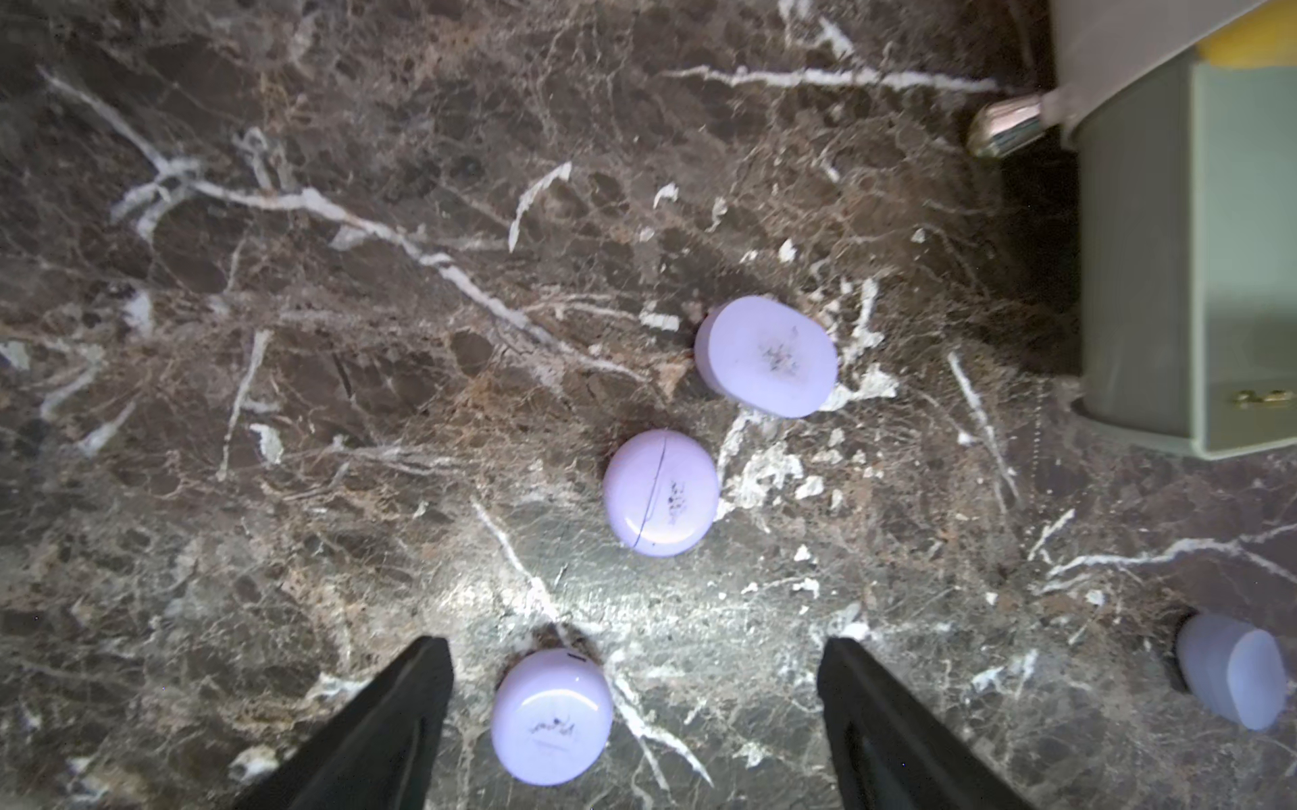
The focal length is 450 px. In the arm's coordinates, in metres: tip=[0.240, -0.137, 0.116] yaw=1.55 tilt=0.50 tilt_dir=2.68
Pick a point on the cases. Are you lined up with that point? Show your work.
Cases: pixel (660, 493)
Spot straight below the gripper: (579, 524)
Gap right in the picture ≈ 0.030 m
Gap up in the picture ≈ 0.016 m
Picture right, in the arm's axes = (cos(yaw), sin(yaw)) = (cos(1.55), sin(1.55)) = (0.021, 1.000)
Picture up, in the arm's axes = (-sin(yaw), cos(yaw)) = (-1.000, 0.021)
Move = gap right · picture right + gap up · picture up = 0.030 · (0.021, 1.000) + 0.016 · (-1.000, 0.021) = (-0.015, 0.030) m
Goal = tip + move = (0.240, -0.137) + (-0.015, 0.030) = (0.225, -0.107) m
Distance to move = √((-0.015)² + 0.030²) = 0.034 m
Lined up (within 0.02 m)? 0.034 ≥ 0.02, so no
